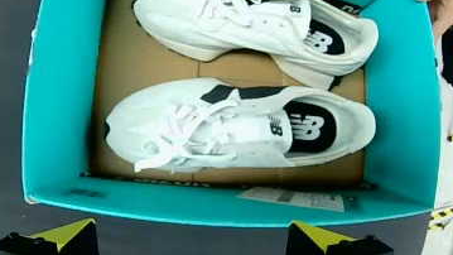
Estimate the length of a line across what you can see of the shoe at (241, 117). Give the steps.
Physical size ≈ 8.0 cm
Endpoints: (241, 88), (241, 167)
Size in the image = 167 - 88 = 79 px
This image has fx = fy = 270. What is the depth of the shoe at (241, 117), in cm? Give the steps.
Depth = focal length × physical size / size in the image = 270 × 8.0 / 79 = 27.3 cm
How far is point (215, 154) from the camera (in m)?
0.266
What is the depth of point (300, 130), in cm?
27.4
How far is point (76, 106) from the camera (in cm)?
28.8
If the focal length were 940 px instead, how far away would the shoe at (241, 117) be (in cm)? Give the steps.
Depth = focal length × physical size / size in the image = 940 × 8.0 / 79 = 95.2 cm
